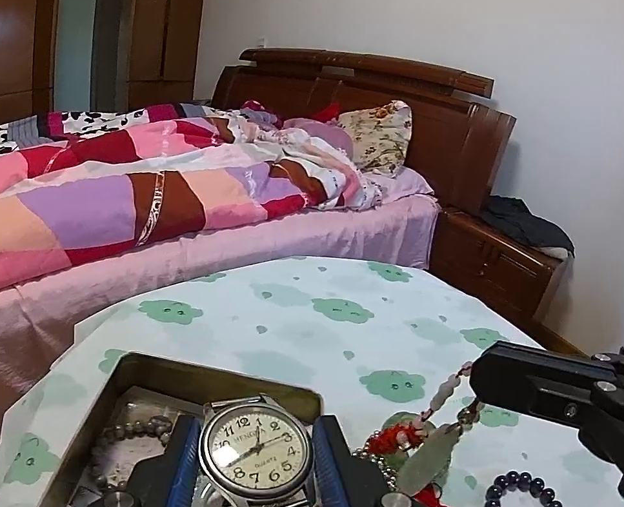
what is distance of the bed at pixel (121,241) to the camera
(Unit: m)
0.770 m
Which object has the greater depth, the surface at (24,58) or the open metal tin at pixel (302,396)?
the surface at (24,58)
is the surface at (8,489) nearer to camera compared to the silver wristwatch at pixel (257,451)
no
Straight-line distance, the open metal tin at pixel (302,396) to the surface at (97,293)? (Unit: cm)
58.5 cm
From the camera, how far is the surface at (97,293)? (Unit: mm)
686 mm
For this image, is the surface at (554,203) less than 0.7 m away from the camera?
no
